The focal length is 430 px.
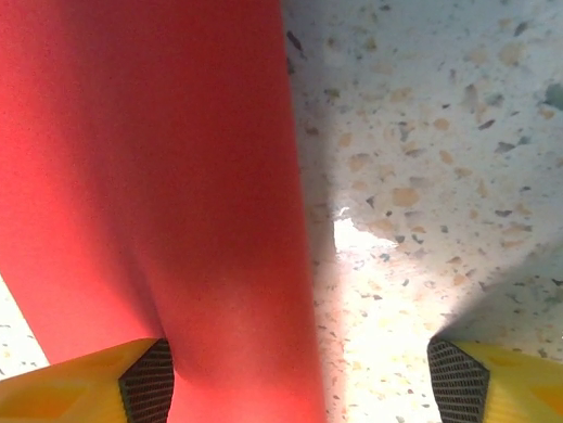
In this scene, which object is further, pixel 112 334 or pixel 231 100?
pixel 112 334

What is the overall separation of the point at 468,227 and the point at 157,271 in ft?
0.201

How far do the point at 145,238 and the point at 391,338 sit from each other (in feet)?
0.185

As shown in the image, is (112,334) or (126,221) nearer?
(126,221)

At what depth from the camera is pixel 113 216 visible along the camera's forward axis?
0.090 metres

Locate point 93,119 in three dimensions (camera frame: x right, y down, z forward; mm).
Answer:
(-34, -17, 79)

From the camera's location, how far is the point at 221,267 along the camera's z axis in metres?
0.082

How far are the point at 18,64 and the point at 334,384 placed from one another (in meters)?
0.096

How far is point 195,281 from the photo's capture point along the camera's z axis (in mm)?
85

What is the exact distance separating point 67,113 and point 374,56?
0.057 m

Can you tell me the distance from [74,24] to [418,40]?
5.5 centimetres

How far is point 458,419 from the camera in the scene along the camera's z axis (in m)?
0.081

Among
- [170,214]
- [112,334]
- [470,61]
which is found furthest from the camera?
[112,334]

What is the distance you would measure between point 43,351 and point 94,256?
0.165 feet

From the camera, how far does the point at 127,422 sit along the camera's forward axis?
0.239 feet

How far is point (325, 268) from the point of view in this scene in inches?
3.41

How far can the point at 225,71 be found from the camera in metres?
0.067

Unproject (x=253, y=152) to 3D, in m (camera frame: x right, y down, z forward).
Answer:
(-0.005, -0.010, 0.073)

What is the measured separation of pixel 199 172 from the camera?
0.075 m

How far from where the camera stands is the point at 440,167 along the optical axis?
0.228 ft

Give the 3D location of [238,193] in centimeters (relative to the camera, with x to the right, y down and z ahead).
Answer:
(-0.8, -0.3, 7.6)

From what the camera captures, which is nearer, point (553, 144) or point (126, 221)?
point (553, 144)

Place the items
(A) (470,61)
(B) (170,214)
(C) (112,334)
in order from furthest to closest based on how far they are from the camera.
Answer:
(C) (112,334) > (B) (170,214) > (A) (470,61)
